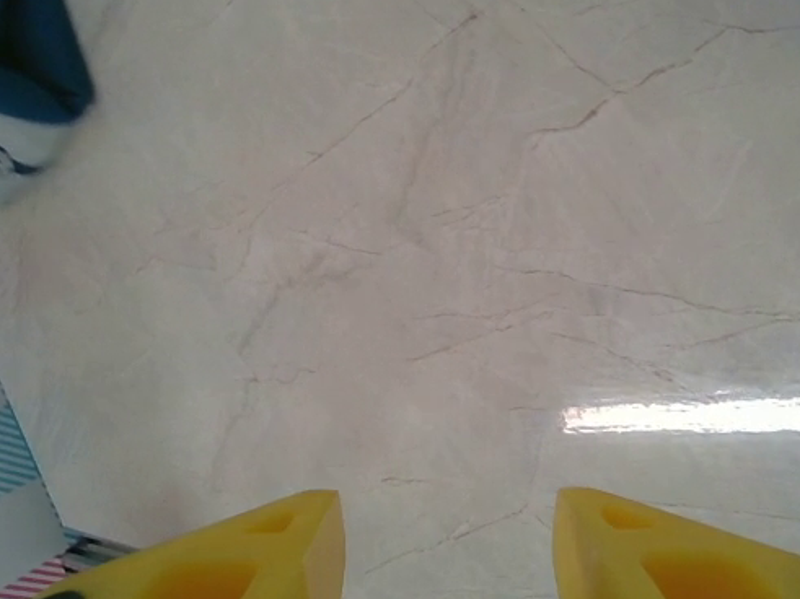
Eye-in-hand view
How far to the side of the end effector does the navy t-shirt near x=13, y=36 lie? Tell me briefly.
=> Estimate: 9.4 inches to the left.
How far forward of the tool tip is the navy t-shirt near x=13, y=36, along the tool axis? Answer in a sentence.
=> I'd say 12.2 inches.
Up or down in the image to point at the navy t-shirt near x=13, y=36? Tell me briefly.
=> In the picture, up.
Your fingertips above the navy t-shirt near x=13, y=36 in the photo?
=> No.
